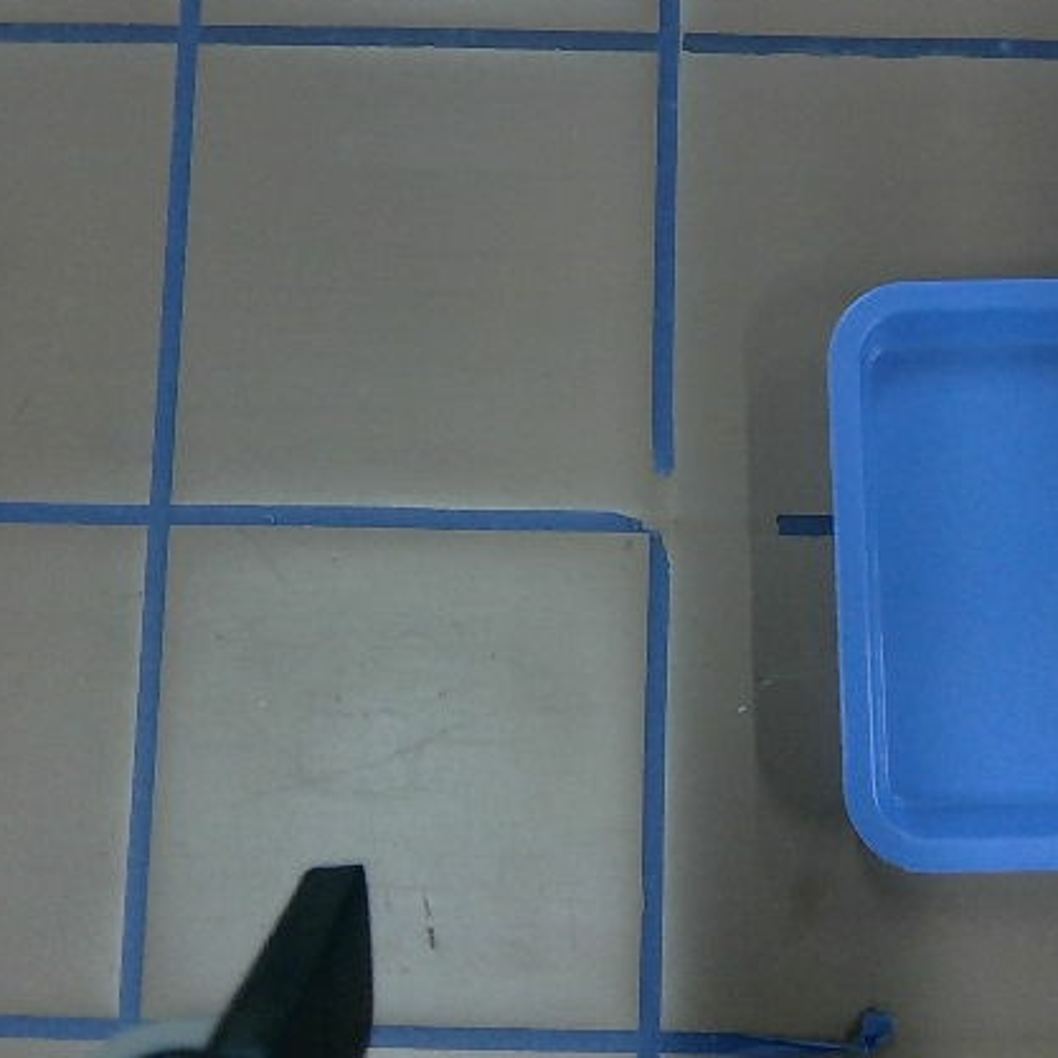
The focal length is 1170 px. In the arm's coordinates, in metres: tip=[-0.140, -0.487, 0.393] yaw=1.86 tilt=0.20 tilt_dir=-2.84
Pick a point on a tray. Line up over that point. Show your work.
Tray: pixel (967, 706)
Spot straight below the gripper: (674, 656)
Gap right in the picture ≈ 0.137 m
Gap up in the picture ≈ -0.024 m
Picture right, in the arm's axes = (cos(yaw), sin(yaw)) = (cos(1.86), sin(1.86)) = (-0.285, 0.958)
Picture up, in the arm's axes = (-sin(yaw), cos(yaw)) = (-0.958, -0.285)
Move = gap right × picture right + gap up × picture up = 0.137 × (-0.285, 0.958) + (-0.024) × (-0.958, -0.285) = (-0.016, 0.138) m
New position = tip + move = (-0.140, -0.487) + (-0.016, 0.138) = (-0.156, -0.349) m
Distance to move = √((-0.016)² + 0.138²) = 0.139 m
Lined up before the move (within 0.02 m)? 0.139 ≥ 0.02, so no
